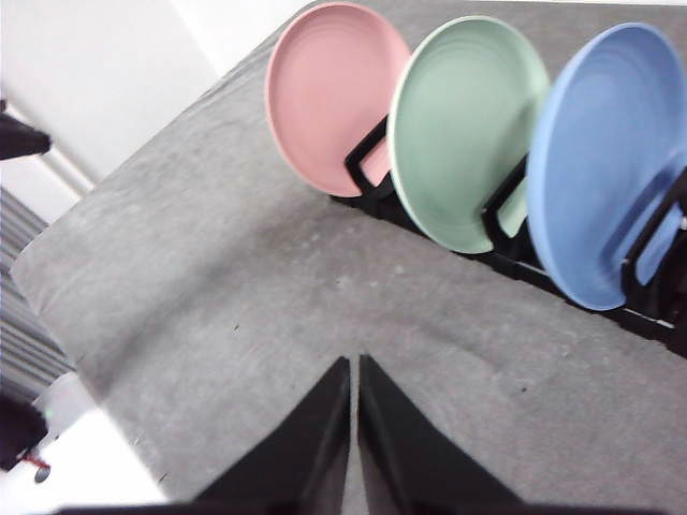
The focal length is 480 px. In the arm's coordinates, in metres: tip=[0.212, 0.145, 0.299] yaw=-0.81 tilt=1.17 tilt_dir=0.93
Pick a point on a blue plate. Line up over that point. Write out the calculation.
Blue plate: at (607, 155)
Going straight down, the gripper lands: below the picture
Offset right in the picture ≈ 0.141 m
Offset up in the picture ≈ 0.248 m
Picture right, in the arm's axes = (cos(yaw), sin(yaw)) = (cos(-0.81), sin(-0.81)) = (0.689, -0.724)
Picture up, in the arm's axes = (-sin(yaw), cos(yaw)) = (0.724, 0.689)
Move = offset right × picture right + offset up × picture up = 0.141 × (0.689, -0.724) + 0.248 × (0.724, 0.689) = (0.277, 0.069) m
Goal = tip + move = (0.212, 0.145) + (0.277, 0.069) = (0.489, 0.214) m
Distance to move = √(0.277² + 0.069²) = 0.285 m
Lined up already (within 0.02 m)? 0.285 ≥ 0.02, so no
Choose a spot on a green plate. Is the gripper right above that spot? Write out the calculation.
Green plate: at (473, 85)
Going straight down, the gripper lands: below the picture
Offset right in the picture ≈ 0.064 m
Offset up in the picture ≈ 0.345 m
Picture right, in the arm's axes = (cos(yaw), sin(yaw)) = (cos(-0.81), sin(-0.81)) = (0.689, -0.724)
Picture up, in the arm's axes = (-sin(yaw), cos(yaw)) = (0.724, 0.689)
Move = offset right × picture right + offset up × picture up = 0.064 × (0.689, -0.724) + 0.345 × (0.724, 0.689) = (0.294, 0.191) m
Goal = tip + move = (0.212, 0.145) + (0.294, 0.191) = (0.506, 0.336) m
Distance to move = √(0.294² + 0.191²) = 0.351 m
Lined up (within 0.02 m)? 0.351 ≥ 0.02, so no
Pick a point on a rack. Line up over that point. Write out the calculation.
Rack: at (652, 313)
Going straight down, the gripper lands: below the picture
Offset right in the picture ≈ 0.140 m
Offset up in the picture ≈ 0.156 m
Picture right, in the arm's axes = (cos(yaw), sin(yaw)) = (cos(-0.81), sin(-0.81)) = (0.689, -0.724)
Picture up, in the arm's axes = (-sin(yaw), cos(yaw)) = (0.724, 0.689)
Move = offset right × picture right + offset up × picture up = 0.140 × (0.689, -0.724) + 0.156 × (0.724, 0.689) = (0.209, 0.006) m
Goal = tip + move = (0.212, 0.145) + (0.209, 0.006) = (0.421, 0.151) m
Distance to move = √(0.209² + 0.006²) = 0.209 m
Lined up already (within 0.02 m)? 0.209 ≥ 0.02, so no
